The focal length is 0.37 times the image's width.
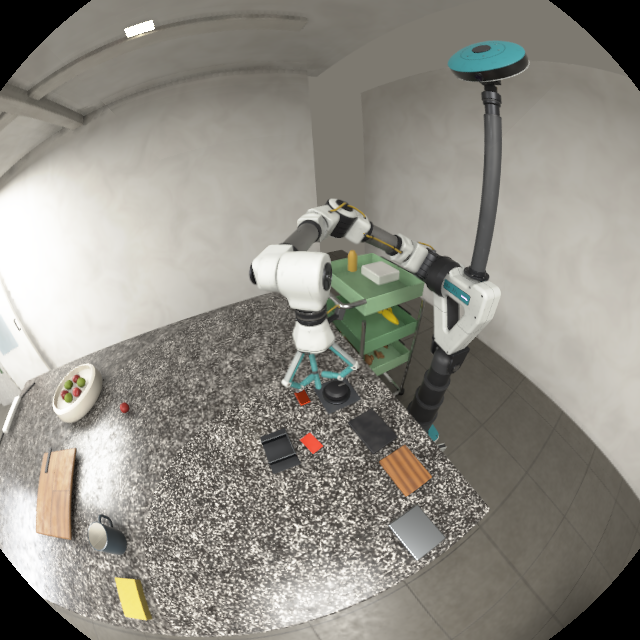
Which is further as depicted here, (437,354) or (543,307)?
(543,307)

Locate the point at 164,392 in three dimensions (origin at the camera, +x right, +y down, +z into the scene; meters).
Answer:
(-0.667, 0.311, 0.832)

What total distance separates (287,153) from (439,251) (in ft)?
6.913

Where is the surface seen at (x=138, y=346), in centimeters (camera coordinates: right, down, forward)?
(-105.1, 15.4, 108.7)

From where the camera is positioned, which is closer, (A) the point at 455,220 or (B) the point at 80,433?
(B) the point at 80,433

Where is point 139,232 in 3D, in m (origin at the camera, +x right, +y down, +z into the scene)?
(-1.942, -0.941, 1.910)

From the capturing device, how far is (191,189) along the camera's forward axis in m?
1.961

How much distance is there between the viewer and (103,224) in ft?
5.369

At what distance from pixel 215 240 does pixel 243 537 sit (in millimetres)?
2636

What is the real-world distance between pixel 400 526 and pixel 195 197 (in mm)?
2864

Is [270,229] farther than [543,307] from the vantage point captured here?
Yes

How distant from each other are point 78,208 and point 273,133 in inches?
91.45

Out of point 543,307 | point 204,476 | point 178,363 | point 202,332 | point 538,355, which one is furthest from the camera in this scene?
point 538,355

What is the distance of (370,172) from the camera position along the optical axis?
3102mm

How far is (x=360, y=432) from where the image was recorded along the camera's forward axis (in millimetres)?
675

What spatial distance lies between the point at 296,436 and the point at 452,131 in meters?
2.905

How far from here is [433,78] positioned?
1391 mm

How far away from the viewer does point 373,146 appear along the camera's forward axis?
9.136ft

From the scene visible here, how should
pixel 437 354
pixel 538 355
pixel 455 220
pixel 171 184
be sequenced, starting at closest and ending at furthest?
1. pixel 437 354
2. pixel 538 355
3. pixel 171 184
4. pixel 455 220

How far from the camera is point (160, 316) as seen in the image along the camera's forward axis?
2.498 metres

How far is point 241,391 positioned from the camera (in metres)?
0.845

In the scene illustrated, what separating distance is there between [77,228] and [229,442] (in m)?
2.856

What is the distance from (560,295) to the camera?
1.278 meters
